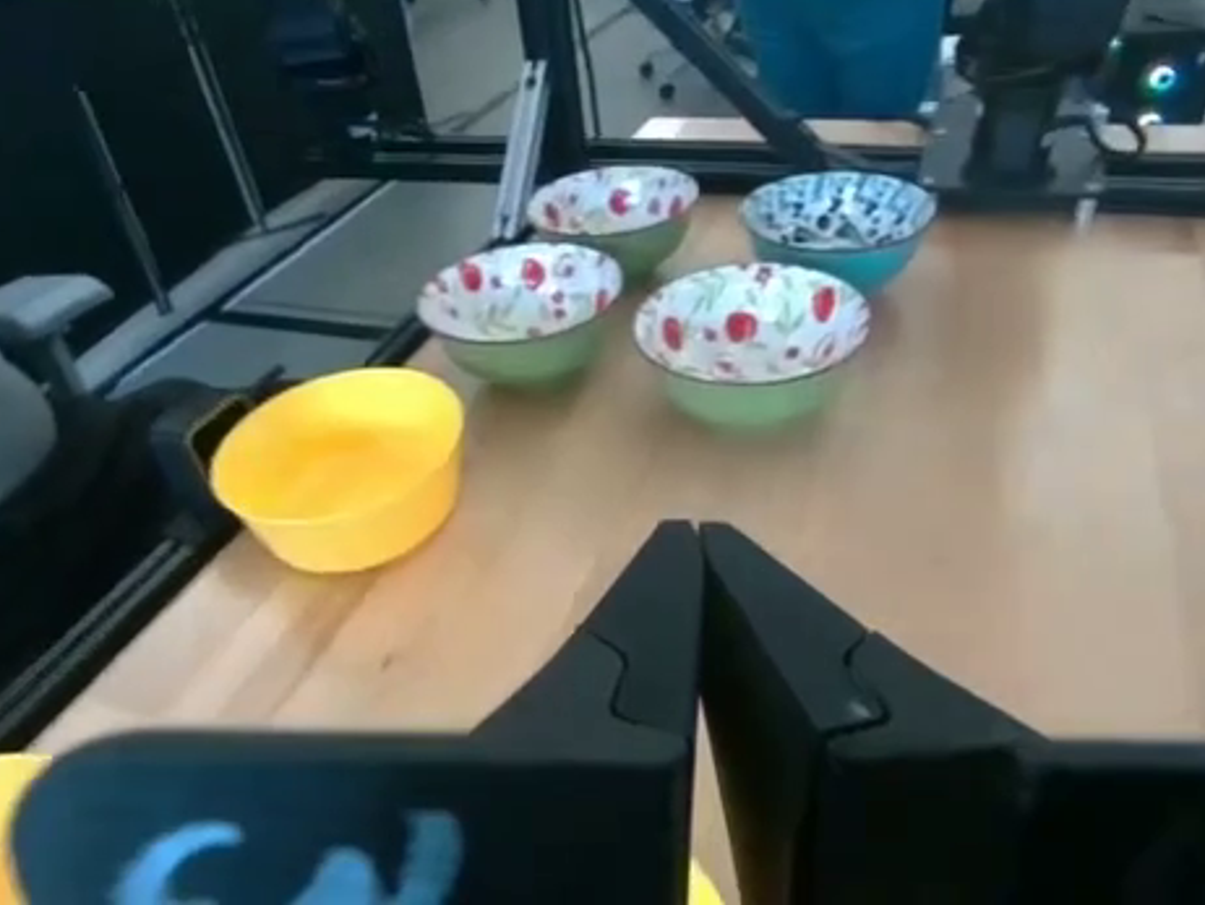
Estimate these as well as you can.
Looking at the small round bowl at (752, 329), how wide is it? A rough figure will do.
=> around 12 centimeters
will need to grip the yellow bowl at (335, 470), how wide is it
A rough figure will do.
=> around 11 centimeters
Which has the larger distance to the camera, the patterned bowl at (515, 306) or the yellow bowl at (335, 470)?
=> the patterned bowl
